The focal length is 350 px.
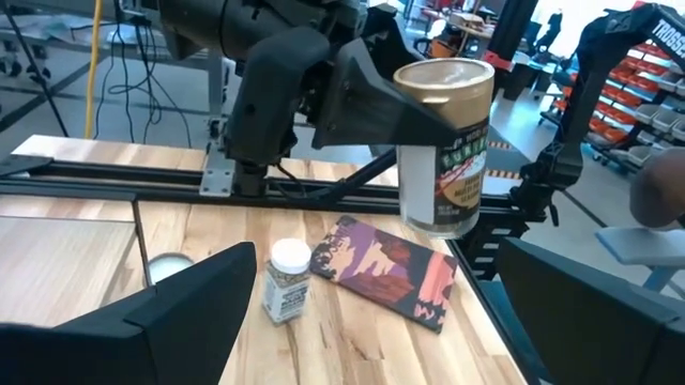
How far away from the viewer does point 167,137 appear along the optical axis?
205.2 centimetres

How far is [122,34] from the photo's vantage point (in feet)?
5.268

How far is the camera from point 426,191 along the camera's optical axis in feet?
0.744

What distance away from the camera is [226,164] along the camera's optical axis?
0.661m

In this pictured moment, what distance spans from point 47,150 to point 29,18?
1784 mm

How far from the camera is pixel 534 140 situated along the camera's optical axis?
11.463 ft

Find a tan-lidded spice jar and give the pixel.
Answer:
(444, 151)

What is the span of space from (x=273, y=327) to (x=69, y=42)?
2003mm

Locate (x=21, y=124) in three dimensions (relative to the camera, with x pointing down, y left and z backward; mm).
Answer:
(-395, 1791, -1899)

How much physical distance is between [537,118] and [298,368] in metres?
4.611

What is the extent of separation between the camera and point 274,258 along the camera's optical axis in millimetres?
386

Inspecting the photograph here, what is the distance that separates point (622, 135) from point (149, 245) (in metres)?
4.131

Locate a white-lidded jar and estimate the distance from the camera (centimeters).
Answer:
(287, 280), 39.3 centimeters

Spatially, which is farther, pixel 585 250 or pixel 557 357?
pixel 585 250

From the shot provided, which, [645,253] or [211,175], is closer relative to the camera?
[211,175]

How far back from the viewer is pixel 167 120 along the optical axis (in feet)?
7.286

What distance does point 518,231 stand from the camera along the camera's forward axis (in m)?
0.767

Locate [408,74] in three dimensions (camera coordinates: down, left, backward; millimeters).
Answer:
(-75, -39, -214)

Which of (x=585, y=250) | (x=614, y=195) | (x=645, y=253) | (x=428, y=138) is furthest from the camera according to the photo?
(x=614, y=195)
